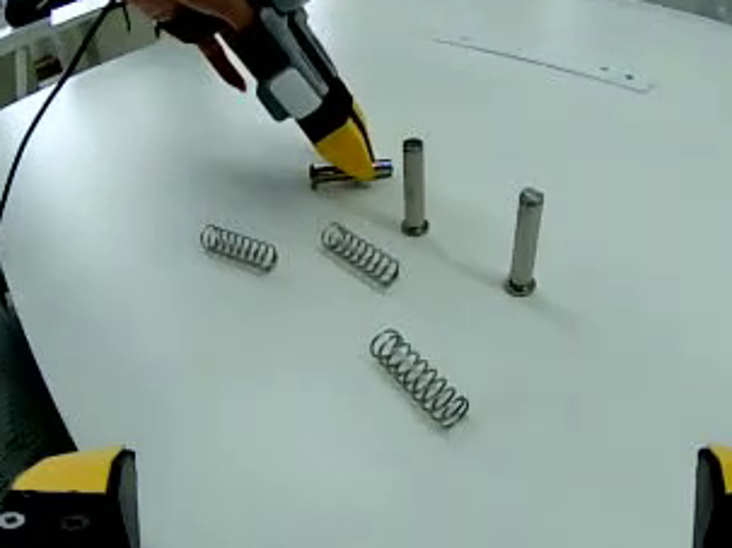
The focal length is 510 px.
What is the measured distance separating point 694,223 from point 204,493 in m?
0.323

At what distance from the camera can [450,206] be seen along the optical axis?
32.3cm

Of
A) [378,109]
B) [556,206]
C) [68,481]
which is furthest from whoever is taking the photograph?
[378,109]

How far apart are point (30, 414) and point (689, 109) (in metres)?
0.604

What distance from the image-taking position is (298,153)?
15.59 inches

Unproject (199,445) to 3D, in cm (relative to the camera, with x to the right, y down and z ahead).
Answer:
(-7.2, 7.4, 20.3)

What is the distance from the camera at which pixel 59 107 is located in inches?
22.47

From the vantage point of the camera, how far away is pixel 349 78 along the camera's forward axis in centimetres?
52.5

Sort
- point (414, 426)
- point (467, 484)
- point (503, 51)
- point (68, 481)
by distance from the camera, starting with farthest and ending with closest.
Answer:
point (503, 51)
point (414, 426)
point (467, 484)
point (68, 481)

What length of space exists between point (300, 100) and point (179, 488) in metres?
0.219

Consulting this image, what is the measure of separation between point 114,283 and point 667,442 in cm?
30.5

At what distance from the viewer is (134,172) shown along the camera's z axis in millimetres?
398

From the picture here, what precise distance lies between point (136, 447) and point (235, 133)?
0.308 metres

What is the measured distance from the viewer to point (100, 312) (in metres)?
0.269

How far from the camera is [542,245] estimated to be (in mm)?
284

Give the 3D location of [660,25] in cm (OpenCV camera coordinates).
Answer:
(50.8, -42.7, 70.1)

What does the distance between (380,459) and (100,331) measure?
170mm

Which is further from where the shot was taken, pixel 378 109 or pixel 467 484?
pixel 378 109

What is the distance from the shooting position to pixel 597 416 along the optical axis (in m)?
0.195

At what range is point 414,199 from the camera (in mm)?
288

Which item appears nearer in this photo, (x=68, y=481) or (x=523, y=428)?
(x=68, y=481)

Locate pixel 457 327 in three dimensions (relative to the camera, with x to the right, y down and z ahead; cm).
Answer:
(4.4, 2.6, 24.4)

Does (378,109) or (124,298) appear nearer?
(124,298)
